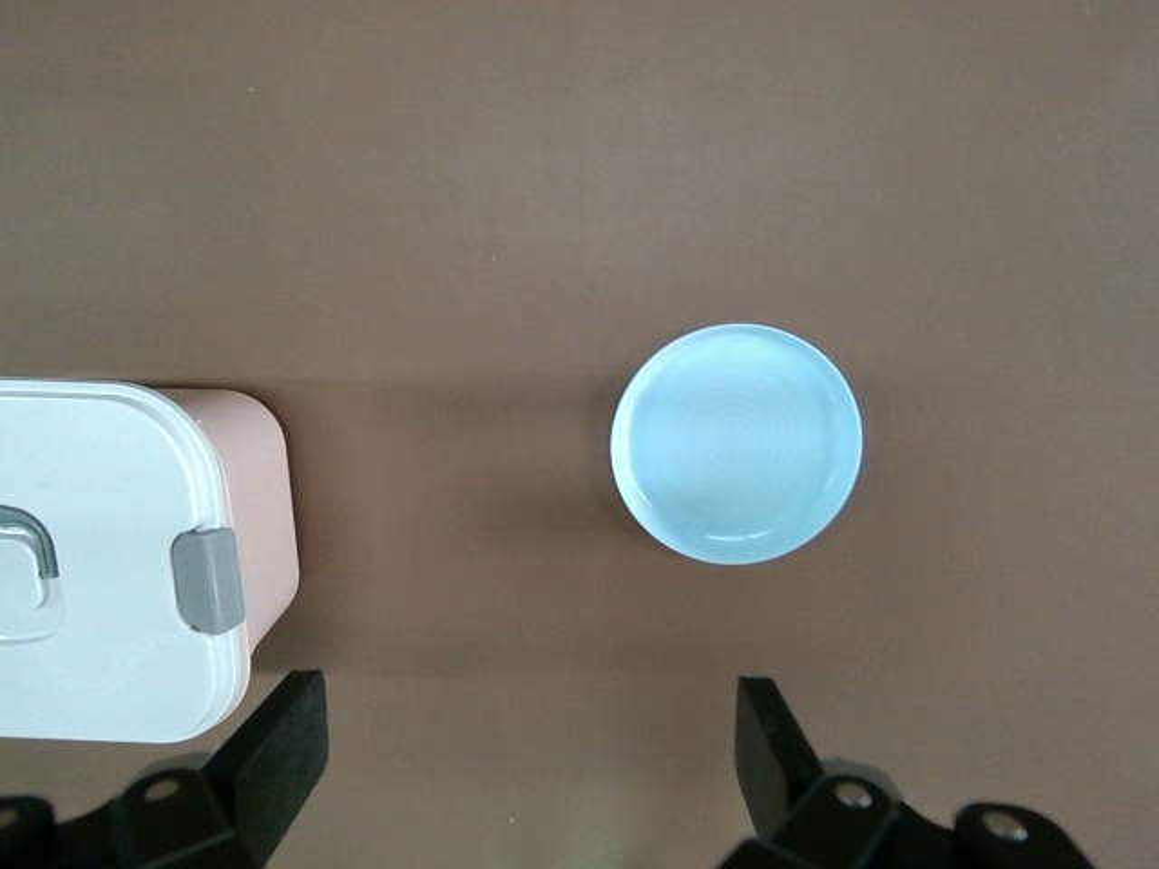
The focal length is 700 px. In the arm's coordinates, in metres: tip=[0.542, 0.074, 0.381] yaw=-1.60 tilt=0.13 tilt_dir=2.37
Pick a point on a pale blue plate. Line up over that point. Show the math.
Pale blue plate: pixel (737, 420)
Where the gripper would land: (608, 410)
Gap right in the image: about 0.098 m
Gap up in the image: about -0.007 m
Image right, in the arm's axes = (cos(yaw), sin(yaw)) = (cos(-1.60), sin(-1.60)) = (-0.029, -1.000)
Image up, in the arm's axes = (-sin(yaw), cos(yaw)) = (1.000, -0.029)
Move = gap right * image right + gap up * image up = 0.098 * (-0.029, -1.000) + (-0.007) * (1.000, -0.029) = (-0.010, -0.098) m
Goal = tip + move = (0.542, 0.074) + (-0.010, -0.098) = (0.532, -0.024) m
Length of the move = sqrt((-0.010)^2 + (-0.098)^2) = 0.099 m
Lined up already (within 0.02 m)? 0.099 >= 0.02, so no
